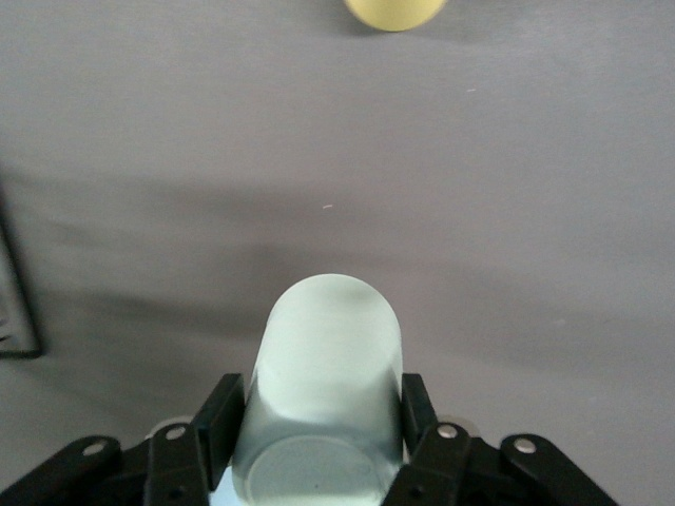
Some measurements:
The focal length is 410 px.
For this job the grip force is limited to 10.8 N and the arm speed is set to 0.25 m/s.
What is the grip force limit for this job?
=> The grip force limit is 10.8 N.
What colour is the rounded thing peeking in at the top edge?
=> It is yellow.
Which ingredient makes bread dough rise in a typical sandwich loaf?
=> Yeast
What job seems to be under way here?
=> A pale, cloudy cup is being gripped, perhaps to move it.
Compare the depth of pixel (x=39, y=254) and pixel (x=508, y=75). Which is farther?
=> Pixel (x=39, y=254), I'd say.
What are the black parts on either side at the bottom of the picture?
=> Gripper fingers
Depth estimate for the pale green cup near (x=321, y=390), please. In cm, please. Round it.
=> The depth is 13 cm.
